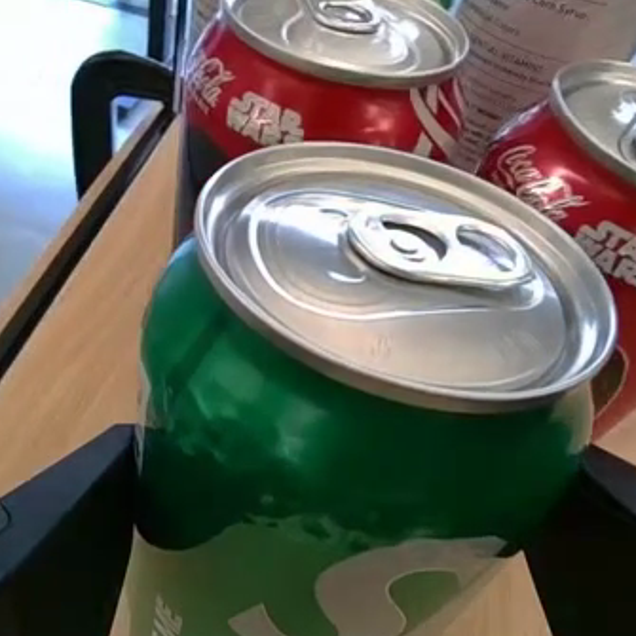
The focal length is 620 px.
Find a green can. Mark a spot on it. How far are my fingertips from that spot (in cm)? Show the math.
Where the fingertips would meet: pixel (305, 450), depth ≈ 11.0 cm
Green can: pixel (367, 450), depth ≈ 6.7 cm
Forward = object depth - fingertip depth = 6.7 - 11.0 = -4.3 cm
Right of the fingertips ≈ 0.3 cm
Down from the fingertips ≈ -0.7 cm
Straight-line distance = √(forward² + right² + down²) = √((-4.3)² + 0.3² + (-0.7)²) = 4.4 cm
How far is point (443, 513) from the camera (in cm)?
6.9
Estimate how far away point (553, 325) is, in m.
0.076
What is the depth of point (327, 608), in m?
0.079
